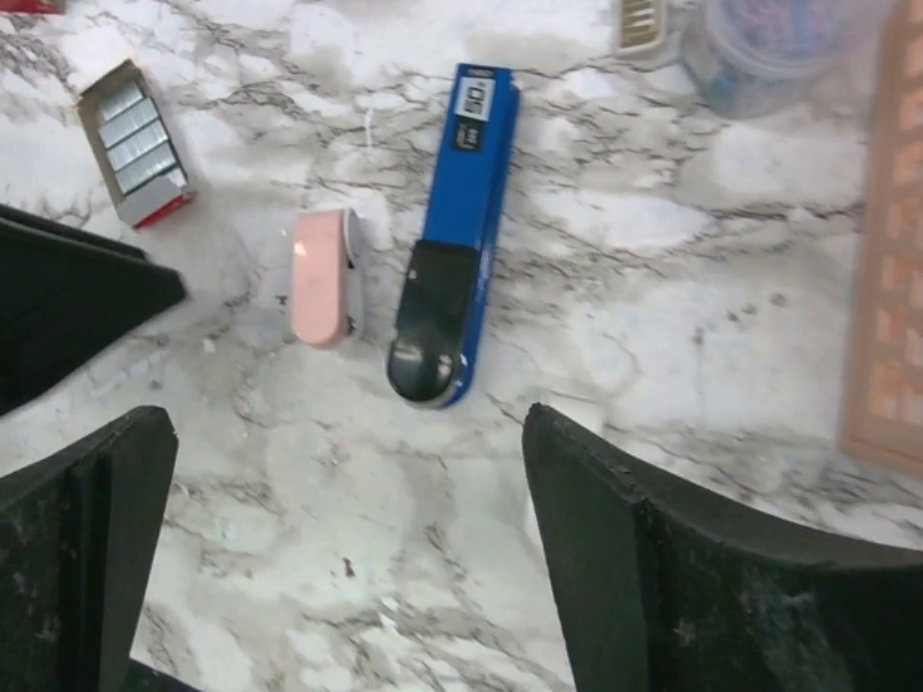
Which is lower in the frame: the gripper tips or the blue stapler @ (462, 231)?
The gripper tips are lower in the frame.
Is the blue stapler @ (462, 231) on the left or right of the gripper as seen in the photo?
From what I can see, right.
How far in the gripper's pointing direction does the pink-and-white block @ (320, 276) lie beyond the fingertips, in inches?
Roughly 4.8 inches ahead of the tips.
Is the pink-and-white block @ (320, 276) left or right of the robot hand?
Left!
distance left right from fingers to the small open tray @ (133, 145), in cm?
Approximately 11.7 centimeters to the left.
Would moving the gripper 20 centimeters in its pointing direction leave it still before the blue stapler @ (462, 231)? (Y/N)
N
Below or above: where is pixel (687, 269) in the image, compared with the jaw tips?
Pixel (687, 269) appears above the jaw tips in the image.
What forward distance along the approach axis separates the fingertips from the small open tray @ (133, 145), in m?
0.212 meters forward.
